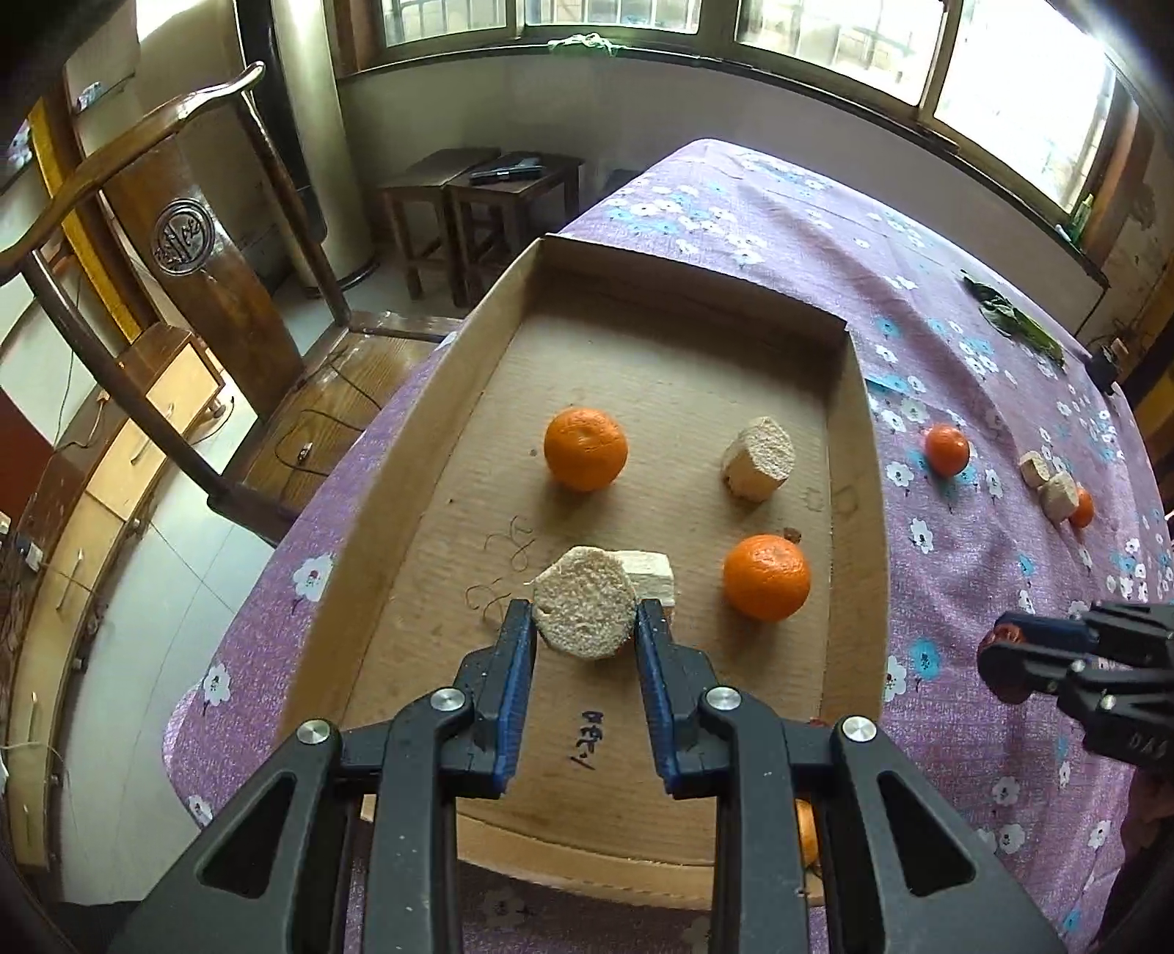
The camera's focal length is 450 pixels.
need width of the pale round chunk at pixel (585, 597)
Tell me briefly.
Probably around 2.7 cm.

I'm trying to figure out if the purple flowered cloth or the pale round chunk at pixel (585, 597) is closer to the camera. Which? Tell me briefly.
The pale round chunk, it seems.

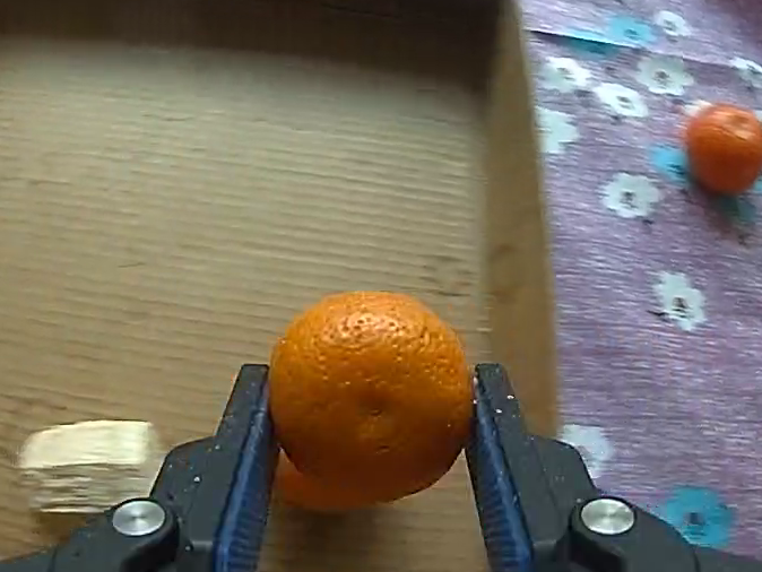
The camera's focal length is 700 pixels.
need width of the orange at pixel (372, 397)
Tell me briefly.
Probably around 3.2 cm.

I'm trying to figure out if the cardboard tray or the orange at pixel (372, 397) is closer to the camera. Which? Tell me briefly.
The orange, it seems.

